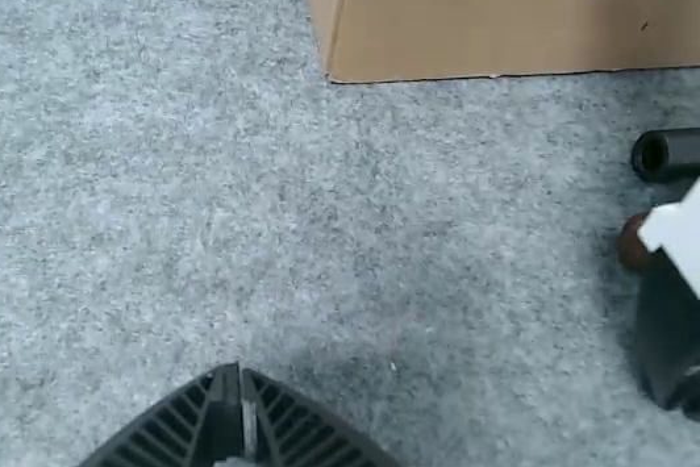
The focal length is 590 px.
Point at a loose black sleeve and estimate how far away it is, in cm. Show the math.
Position in the image: (662, 154)
Edge pixels: (665, 129), (665, 183)
Size in pixels = 183 − 129 = 54 px
True size ≈ 1.9 cm
Depth = focal length × true size / size in pixels = 590 × 1.9 / 54 = 20.8 cm
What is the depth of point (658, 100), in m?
0.239
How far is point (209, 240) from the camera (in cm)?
19.5
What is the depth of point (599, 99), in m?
0.237
